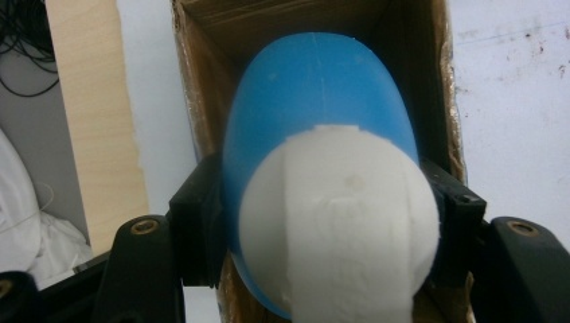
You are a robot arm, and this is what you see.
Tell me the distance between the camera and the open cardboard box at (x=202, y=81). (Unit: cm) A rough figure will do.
12cm.

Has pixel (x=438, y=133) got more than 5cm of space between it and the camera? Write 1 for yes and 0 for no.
1

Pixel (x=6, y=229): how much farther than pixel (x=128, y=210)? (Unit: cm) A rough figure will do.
66cm.

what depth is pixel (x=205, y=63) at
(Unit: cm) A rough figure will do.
13cm.

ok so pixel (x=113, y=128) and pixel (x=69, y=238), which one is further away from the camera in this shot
Pixel (x=69, y=238).

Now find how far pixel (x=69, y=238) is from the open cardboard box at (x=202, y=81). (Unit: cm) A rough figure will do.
119cm.

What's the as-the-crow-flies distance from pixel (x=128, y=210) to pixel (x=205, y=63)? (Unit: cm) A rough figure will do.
24cm.

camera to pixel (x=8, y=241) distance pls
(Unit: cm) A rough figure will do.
97cm.

